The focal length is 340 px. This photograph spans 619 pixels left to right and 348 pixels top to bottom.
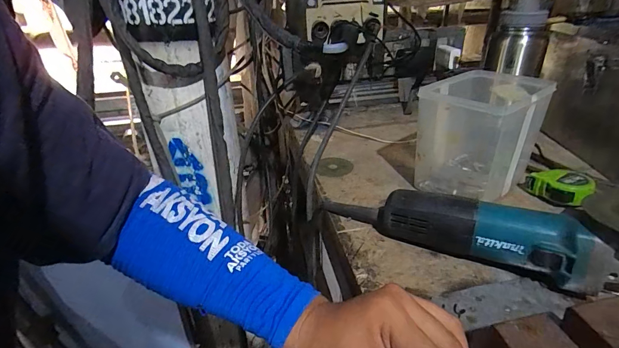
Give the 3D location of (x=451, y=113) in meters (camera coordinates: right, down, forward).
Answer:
(0.185, -0.080, 0.434)

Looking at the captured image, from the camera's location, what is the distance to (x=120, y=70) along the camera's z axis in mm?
723

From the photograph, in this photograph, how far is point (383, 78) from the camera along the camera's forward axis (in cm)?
76.8

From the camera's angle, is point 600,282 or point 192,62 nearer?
point 600,282

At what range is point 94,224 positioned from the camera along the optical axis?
11.38 inches

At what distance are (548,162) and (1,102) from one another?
2.169 feet

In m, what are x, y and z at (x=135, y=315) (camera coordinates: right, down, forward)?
(-0.468, 0.381, 0.931)

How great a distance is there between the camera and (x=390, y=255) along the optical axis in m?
0.400

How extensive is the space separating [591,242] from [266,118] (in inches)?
32.40

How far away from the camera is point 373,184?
54.7cm

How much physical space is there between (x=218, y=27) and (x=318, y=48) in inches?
11.44

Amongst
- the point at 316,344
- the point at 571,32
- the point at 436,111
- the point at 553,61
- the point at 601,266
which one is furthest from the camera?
the point at 553,61

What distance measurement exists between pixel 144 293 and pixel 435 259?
0.850m

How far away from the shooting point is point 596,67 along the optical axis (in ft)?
1.740

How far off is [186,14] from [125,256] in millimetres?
511

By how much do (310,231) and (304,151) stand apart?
36.7 cm

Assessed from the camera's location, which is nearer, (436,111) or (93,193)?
(93,193)

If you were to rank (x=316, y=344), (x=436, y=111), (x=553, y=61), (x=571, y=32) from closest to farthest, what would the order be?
(x=316, y=344) < (x=436, y=111) < (x=571, y=32) < (x=553, y=61)

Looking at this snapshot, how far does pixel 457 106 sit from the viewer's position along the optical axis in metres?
0.423

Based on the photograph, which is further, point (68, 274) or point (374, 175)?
point (68, 274)

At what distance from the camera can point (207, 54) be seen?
66.3 centimetres

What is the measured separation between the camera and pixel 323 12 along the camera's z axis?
0.618m

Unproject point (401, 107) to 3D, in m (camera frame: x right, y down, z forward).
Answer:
(0.236, -0.171, 0.854)
